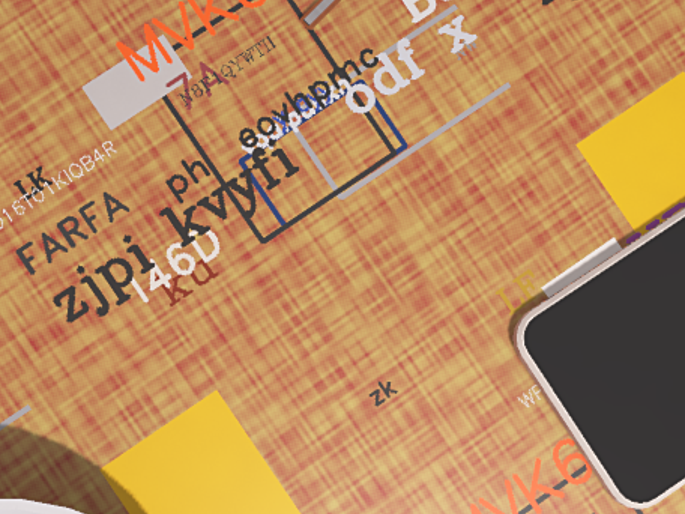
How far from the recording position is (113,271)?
42.9 cm

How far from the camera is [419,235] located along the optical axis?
1.448ft

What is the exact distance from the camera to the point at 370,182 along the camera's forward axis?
442mm

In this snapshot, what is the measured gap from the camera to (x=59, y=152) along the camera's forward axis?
0.431 metres

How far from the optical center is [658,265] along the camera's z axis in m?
0.441

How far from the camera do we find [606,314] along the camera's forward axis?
1.434 ft

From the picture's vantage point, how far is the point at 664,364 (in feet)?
1.435
